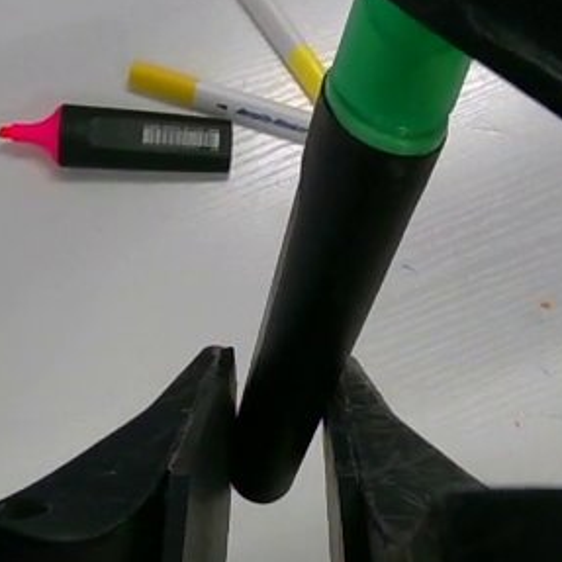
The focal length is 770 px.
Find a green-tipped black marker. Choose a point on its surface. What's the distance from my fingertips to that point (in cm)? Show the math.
Where the fingertips would meet: pixel (280, 365), depth ≈ 14.9 cm
Green-tipped black marker: pixel (394, 79), depth ≈ 8.6 cm
Ahead = object depth − fingertip depth = 8.6 − 14.9 = -6.3 cm
Right of the fingertips ≈ 1.5 cm
Down from the fingertips ≈ -3.9 cm
Straight-line distance = √(ahead² + right² + down²) = √((-6.3)² + 1.5² + (-3.9)²) = 7.6 cm
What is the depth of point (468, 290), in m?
0.345
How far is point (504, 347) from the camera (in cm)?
34.3
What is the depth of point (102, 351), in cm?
32.4
